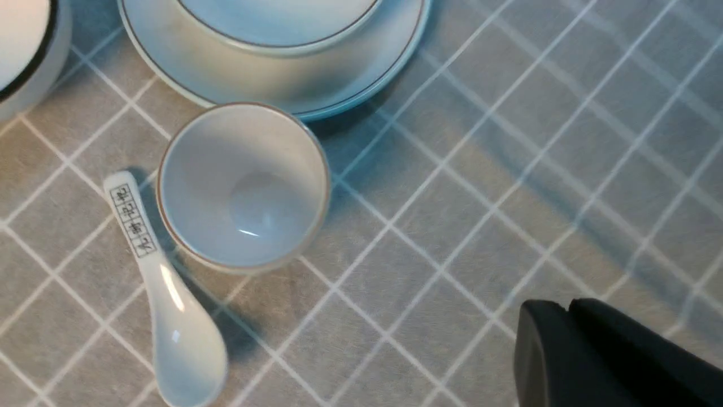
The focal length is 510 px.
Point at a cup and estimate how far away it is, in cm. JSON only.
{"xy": [244, 184], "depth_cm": 28.0}
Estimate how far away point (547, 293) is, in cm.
28.8
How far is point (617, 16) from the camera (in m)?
0.33
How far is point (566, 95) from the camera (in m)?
0.31
